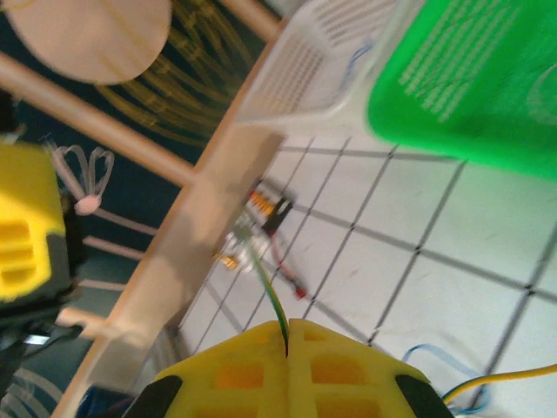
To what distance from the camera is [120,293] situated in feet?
2.241

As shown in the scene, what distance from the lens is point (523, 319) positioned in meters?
0.237

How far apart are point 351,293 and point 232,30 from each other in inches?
22.58

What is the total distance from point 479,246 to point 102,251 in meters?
0.627

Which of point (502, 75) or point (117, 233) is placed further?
point (117, 233)

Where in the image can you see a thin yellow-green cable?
[275, 301]

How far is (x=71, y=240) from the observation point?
175mm

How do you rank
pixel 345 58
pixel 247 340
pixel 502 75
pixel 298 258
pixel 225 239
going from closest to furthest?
pixel 247 340
pixel 502 75
pixel 298 258
pixel 345 58
pixel 225 239

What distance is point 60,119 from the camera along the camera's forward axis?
58.6 centimetres

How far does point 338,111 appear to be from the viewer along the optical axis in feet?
1.190

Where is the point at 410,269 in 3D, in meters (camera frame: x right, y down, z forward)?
(0.126, 0.054, 0.327)

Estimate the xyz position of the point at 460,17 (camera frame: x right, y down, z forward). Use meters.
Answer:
(0.177, -0.188, 0.329)

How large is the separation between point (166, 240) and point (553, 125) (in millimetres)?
635

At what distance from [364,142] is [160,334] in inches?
22.30

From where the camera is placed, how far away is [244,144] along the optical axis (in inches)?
29.06

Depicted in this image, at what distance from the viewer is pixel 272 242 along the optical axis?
53.8 centimetres

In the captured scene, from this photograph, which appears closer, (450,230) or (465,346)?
(465,346)

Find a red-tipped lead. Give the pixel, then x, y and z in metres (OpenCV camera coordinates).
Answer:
(300, 292), at (0.028, 0.099, 0.427)

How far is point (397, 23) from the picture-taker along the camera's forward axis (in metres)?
0.354
